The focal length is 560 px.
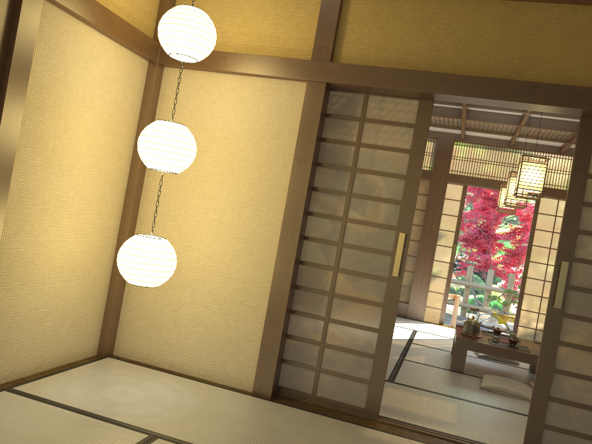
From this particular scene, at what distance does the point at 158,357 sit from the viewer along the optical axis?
13.8 ft

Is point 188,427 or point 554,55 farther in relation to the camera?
point 554,55

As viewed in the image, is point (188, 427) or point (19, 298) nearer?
point (188, 427)

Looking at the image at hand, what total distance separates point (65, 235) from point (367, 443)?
2.31m

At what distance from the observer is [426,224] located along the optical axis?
29.0ft

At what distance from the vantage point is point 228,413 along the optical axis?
138 inches

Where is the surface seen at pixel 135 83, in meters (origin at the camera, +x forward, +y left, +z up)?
(4.11, 1.17, 1.01)

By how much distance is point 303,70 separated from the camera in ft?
12.9

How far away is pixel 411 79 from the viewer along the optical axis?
3716 millimetres

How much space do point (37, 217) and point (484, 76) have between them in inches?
116

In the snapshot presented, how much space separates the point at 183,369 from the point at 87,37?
2372mm

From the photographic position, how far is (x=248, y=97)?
4106 millimetres

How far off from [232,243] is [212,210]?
0.29 metres

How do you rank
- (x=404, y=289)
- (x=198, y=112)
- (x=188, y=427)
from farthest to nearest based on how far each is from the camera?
(x=404, y=289), (x=198, y=112), (x=188, y=427)

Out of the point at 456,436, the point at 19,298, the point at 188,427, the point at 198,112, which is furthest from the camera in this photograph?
the point at 198,112

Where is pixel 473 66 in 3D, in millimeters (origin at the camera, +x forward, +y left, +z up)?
(3677, -1165, 1021)

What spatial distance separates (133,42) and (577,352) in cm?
358

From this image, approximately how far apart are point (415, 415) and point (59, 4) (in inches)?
140

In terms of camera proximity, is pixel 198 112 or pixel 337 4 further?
pixel 198 112

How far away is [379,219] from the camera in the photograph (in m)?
3.94

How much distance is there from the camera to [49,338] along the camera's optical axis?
12.2 ft

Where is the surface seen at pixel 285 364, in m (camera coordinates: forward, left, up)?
(4.08, 0.08, -1.03)

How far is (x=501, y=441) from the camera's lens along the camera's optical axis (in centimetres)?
385
